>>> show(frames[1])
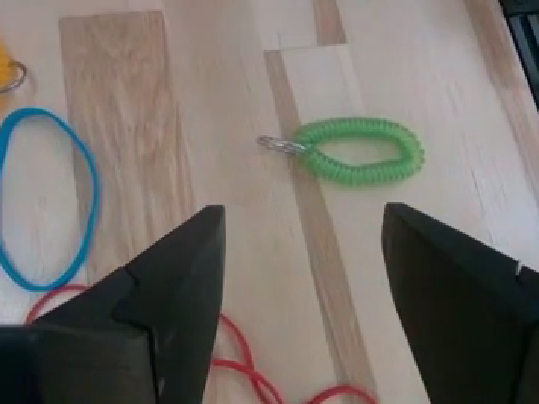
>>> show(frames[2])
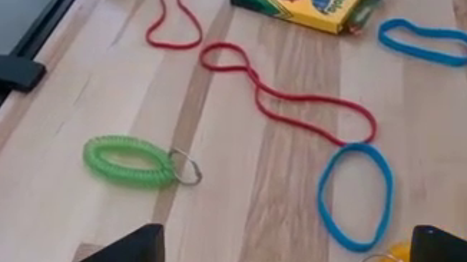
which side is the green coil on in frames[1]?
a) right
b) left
a
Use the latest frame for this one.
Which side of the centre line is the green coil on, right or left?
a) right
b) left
b
